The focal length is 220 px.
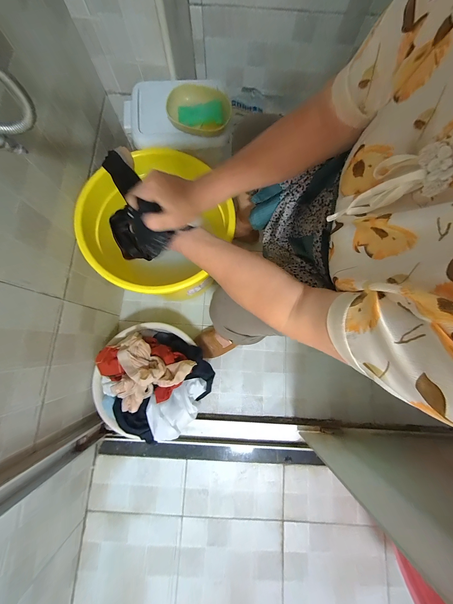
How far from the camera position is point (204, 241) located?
1.136 feet

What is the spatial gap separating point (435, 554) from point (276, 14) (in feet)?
4.340

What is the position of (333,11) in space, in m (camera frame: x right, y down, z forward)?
(0.338, -0.916, 0.702)

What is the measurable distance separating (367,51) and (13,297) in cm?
61.2

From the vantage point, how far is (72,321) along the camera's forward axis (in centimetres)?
55.0

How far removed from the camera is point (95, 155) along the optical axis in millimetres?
599

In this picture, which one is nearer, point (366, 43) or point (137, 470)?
point (366, 43)

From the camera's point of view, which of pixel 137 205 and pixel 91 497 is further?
pixel 91 497

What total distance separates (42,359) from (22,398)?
0.254ft

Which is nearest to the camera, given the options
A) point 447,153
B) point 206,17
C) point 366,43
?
point 447,153

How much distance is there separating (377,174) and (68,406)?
0.770 m

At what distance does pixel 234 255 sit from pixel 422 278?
220 millimetres

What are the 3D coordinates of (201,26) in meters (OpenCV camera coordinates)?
(-0.085, -0.929, 0.750)

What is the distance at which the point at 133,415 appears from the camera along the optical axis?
58.0 cm

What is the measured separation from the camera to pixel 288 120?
308mm

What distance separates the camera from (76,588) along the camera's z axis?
623 mm

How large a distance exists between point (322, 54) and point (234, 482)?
1.486 m

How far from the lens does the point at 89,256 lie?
1.670ft

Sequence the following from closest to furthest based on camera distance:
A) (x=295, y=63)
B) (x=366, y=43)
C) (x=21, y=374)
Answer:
(x=366, y=43) < (x=21, y=374) < (x=295, y=63)

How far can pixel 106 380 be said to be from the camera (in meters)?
0.640

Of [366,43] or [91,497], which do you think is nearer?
[366,43]

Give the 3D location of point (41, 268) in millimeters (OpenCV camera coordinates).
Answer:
(-379, -69, 457)

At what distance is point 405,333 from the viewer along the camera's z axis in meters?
0.172
